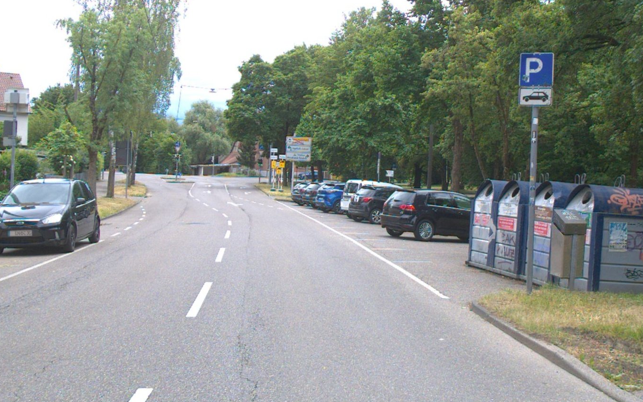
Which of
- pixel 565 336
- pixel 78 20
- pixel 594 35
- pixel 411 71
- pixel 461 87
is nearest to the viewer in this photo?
pixel 565 336

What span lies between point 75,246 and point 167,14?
27.0 metres

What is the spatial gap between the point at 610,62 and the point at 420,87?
8179 millimetres

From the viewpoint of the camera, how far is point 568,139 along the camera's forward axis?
121ft

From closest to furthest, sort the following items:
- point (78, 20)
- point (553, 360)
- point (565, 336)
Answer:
point (553, 360) → point (565, 336) → point (78, 20)

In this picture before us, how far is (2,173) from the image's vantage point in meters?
39.1

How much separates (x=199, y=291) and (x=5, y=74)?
7299 cm

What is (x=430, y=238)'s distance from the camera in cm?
2209

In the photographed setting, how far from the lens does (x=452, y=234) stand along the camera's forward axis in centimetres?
2249

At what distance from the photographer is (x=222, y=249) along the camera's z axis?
17868 mm

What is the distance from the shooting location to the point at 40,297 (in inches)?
415

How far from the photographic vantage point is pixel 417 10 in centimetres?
3410

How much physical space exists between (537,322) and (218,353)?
3262mm

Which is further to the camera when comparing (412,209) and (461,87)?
(461,87)

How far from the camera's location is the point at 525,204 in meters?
13.2

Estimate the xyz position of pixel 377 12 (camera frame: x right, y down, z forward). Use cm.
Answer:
(268, -866, 3664)

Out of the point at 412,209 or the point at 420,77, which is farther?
the point at 420,77

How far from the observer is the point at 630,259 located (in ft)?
37.2

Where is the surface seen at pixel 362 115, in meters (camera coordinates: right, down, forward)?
(2.69, -5.39, 50.54)

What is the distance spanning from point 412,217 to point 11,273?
456 inches

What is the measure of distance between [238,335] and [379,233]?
1686 cm

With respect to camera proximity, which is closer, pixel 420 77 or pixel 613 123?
pixel 613 123

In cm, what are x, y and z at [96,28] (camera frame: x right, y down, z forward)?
(-1092, -797, 3702)
